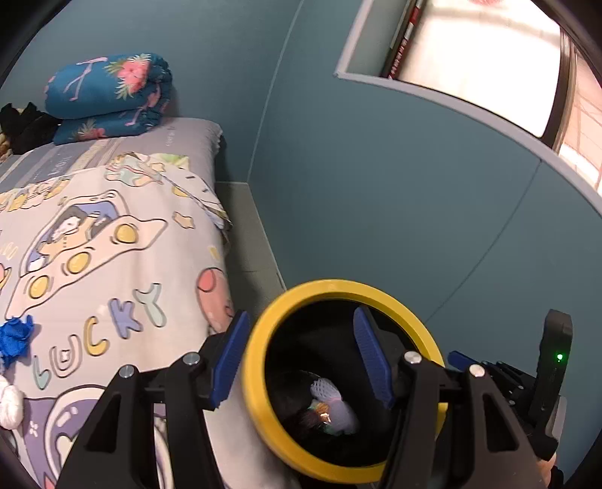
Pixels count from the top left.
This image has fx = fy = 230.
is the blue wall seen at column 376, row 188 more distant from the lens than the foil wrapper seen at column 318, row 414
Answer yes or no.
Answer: Yes
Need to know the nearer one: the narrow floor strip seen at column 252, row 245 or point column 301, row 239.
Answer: Point column 301, row 239
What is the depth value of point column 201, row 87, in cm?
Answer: 103 cm
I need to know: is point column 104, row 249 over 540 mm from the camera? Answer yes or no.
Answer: No
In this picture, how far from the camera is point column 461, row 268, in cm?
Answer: 32 cm
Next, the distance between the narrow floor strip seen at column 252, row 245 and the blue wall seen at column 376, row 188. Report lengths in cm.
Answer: 79 cm
